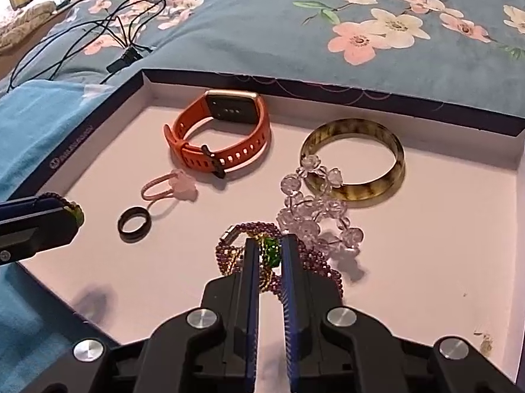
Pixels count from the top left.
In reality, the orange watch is 6.6 centimetres wide.
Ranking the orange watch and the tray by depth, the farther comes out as the orange watch.
